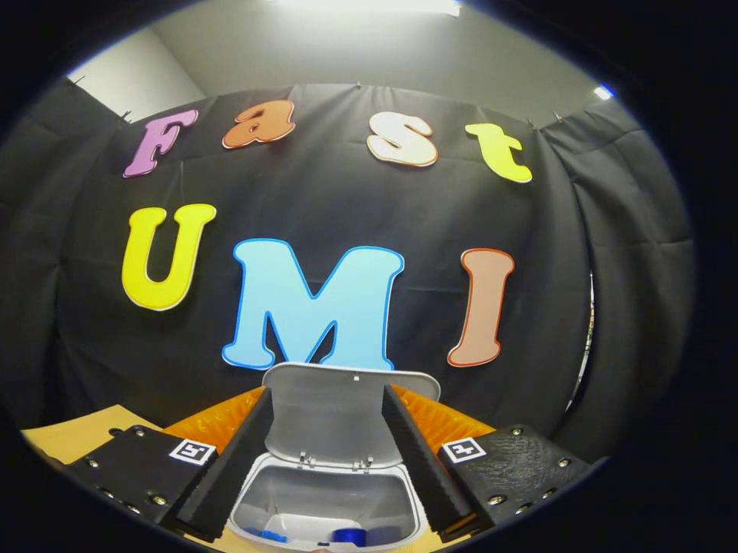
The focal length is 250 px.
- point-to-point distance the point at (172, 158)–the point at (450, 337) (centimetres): 91.9
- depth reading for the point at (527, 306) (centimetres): 51.3
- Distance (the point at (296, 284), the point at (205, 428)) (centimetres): 37.9
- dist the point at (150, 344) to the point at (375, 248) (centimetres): 59.1
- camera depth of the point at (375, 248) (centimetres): 47.2
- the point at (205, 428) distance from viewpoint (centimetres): 7.3
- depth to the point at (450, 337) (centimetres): 47.9
